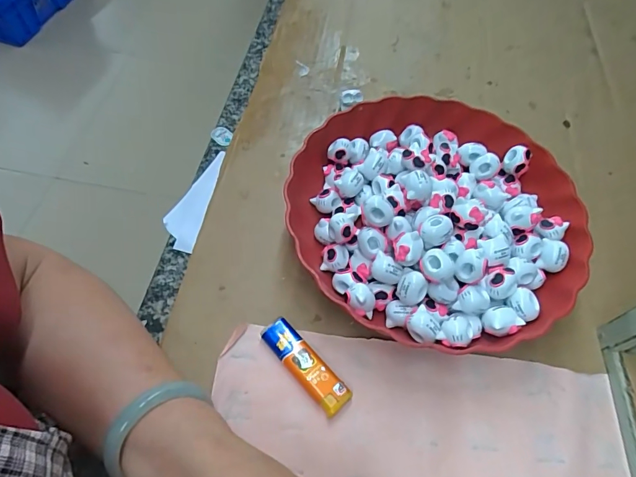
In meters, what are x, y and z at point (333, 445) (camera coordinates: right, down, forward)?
(0.011, 0.142, 0.293)

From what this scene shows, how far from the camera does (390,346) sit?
1.082 feet

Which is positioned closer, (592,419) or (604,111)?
(592,419)

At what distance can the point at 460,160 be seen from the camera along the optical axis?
0.40 metres

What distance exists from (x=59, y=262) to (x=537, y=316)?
14.21 inches

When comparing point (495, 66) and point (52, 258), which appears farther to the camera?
point (495, 66)

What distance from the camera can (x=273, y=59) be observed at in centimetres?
49.9

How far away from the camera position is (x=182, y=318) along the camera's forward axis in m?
0.34

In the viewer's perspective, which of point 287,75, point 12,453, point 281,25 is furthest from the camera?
point 281,25

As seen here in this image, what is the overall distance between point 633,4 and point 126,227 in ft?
4.64

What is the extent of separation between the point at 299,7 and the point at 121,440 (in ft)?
1.76

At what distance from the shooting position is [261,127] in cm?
44.6

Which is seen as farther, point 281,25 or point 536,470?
point 281,25

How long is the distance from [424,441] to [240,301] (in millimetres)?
171

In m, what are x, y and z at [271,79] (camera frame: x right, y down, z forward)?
(-0.053, -0.181, 0.486)

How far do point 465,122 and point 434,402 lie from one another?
0.26 m

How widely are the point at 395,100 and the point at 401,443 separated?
0.30 metres

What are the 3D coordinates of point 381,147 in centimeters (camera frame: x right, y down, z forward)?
(6.1, -8.8, 41.0)

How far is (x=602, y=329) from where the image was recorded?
1.143 ft

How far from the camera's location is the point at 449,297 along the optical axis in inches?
12.69

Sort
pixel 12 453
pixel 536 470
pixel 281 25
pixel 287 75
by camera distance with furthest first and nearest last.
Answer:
pixel 281 25, pixel 287 75, pixel 536 470, pixel 12 453

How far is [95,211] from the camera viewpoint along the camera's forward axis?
55.69 inches

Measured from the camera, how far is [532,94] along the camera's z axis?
1.626 feet
